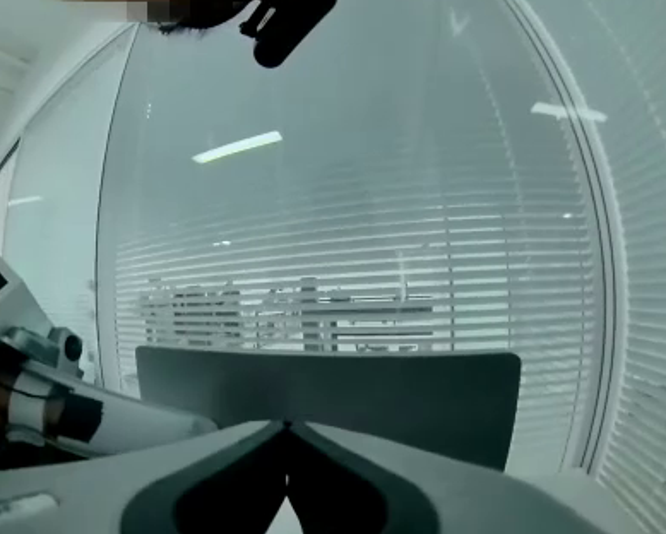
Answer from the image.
Distance from camera: which is greater, the point at x=129, y=257 or the point at x=202, y=408?
a. the point at x=202, y=408 b. the point at x=129, y=257
b. the point at x=129, y=257

From this vantage point, how far off is the point at x=285, y=235?
a. 80 cm b. 50 cm c. 128 cm
b. 50 cm

Determine whether the point at x=91, y=115 is positioned farther from the camera than the point at x=488, y=204.
a. No b. Yes
b. Yes

What distance is the point at x=271, y=84 from the camera at?
a. 246 cm b. 114 cm c. 53 cm
c. 53 cm

What's the spatial distance between the point at x=91, y=115 and the point at x=312, y=278?
a. 23 cm b. 106 cm c. 64 cm d. 39 cm
b. 106 cm

Find the depth of the point at x=312, y=278.
a. 48 cm b. 27 cm
a. 48 cm

